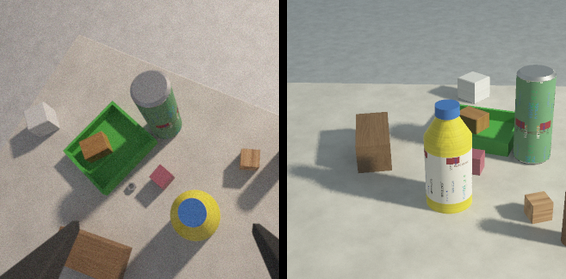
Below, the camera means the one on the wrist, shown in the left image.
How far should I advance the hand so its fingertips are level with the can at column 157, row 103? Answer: About 24 centimetres.
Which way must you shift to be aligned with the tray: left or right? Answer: Left.
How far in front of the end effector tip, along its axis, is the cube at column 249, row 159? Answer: About 29 centimetres.
